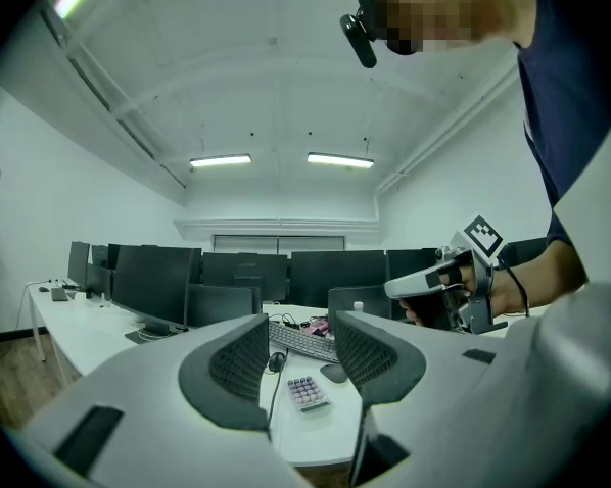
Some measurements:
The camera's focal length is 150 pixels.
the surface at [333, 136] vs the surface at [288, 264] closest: The surface at [288, 264].
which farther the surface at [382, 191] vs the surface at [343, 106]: The surface at [382, 191].
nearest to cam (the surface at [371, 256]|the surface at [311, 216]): The surface at [371, 256].
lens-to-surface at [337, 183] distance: 3.71 metres.
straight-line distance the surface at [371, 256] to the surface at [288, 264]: 0.57 metres.
